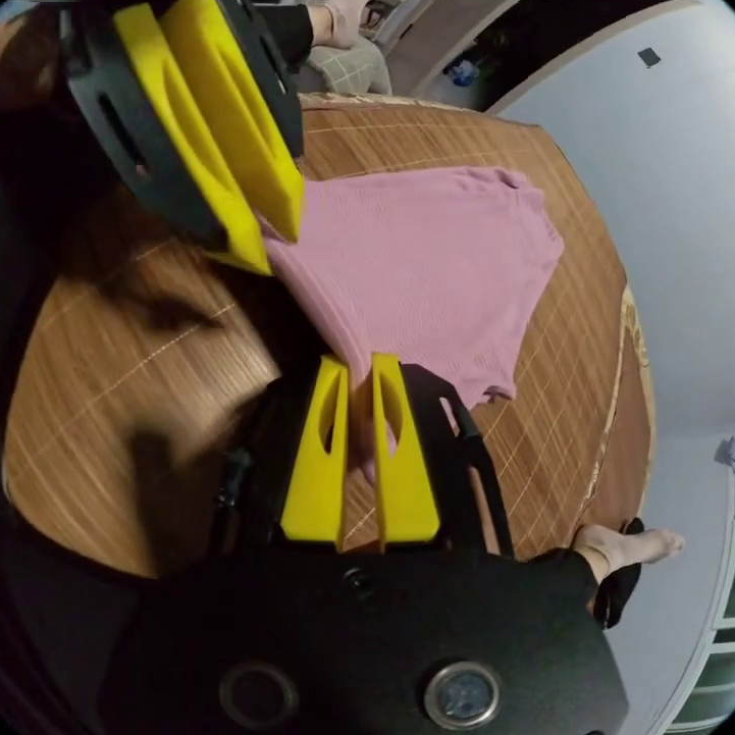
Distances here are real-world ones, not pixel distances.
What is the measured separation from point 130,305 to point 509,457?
517mm

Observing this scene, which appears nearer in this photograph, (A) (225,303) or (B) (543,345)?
(A) (225,303)

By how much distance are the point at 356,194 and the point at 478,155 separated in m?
0.44

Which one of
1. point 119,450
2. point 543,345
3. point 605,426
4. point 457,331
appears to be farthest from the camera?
point 605,426

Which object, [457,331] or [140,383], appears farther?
[457,331]

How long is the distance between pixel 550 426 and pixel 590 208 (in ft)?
4.39

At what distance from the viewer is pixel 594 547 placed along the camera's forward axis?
0.46 m

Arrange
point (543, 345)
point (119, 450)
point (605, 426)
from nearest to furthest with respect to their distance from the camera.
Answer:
point (119, 450) → point (543, 345) → point (605, 426)

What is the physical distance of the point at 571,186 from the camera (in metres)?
0.94

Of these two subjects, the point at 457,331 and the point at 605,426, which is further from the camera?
the point at 605,426

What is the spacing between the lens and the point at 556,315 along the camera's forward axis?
55.9cm

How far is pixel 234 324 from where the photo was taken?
0.24 metres

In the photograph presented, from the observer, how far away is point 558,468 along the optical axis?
48.2 centimetres

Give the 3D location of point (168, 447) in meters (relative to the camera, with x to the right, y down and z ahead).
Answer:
(-0.169, 0.067, 0.202)

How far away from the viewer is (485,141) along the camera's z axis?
1.849ft

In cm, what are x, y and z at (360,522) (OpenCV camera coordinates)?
(-0.8, 16.2, 27.3)

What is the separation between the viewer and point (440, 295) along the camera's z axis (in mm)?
329

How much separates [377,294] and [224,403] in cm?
18.2

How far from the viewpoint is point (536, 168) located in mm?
726

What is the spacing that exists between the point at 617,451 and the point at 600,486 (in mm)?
205

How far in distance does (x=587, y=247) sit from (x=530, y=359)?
780 mm

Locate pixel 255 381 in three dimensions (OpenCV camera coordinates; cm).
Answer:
(-10.1, 1.3, 24.5)

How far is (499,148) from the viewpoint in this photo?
0.59m
